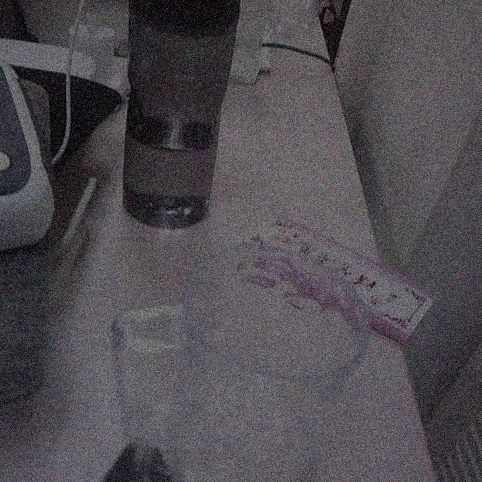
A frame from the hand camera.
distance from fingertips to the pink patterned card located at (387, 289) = 317 mm
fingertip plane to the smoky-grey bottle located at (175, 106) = 293 mm
